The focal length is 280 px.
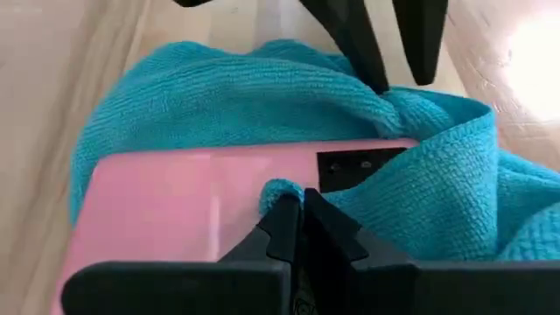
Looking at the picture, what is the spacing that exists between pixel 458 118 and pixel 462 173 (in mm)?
32

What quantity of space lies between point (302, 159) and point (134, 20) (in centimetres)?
12.9

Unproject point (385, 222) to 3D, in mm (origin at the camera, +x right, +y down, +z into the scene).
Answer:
(37, 22, 99)

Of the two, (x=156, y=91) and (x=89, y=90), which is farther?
(x=89, y=90)

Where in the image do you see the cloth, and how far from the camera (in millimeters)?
(220,97), 120 millimeters

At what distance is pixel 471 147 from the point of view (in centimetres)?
9.7

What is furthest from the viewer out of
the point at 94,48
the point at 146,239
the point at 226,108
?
the point at 94,48

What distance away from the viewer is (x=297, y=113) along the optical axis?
0.12 meters

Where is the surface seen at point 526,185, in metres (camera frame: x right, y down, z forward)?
(0.090, 0.010, 0.103)

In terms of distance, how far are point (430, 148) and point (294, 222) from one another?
56mm

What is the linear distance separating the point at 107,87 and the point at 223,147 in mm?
71

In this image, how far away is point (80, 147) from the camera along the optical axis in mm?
119

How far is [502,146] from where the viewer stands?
0.386 feet

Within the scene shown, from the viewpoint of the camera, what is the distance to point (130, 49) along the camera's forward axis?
150 mm

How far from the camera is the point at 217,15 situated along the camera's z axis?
158 mm

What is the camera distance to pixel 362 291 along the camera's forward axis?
0.166 ft

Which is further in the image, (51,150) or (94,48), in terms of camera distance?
(94,48)

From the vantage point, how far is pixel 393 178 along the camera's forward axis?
0.326ft
